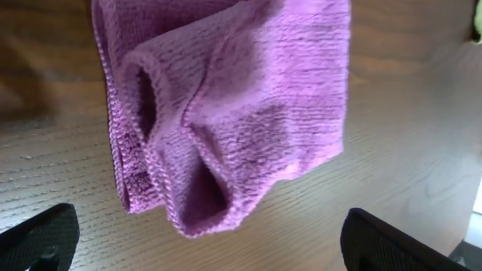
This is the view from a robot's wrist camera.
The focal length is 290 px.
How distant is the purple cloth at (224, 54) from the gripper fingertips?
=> roughly 65mm
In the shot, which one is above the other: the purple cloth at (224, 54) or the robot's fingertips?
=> the purple cloth at (224, 54)
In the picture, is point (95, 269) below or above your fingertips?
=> below
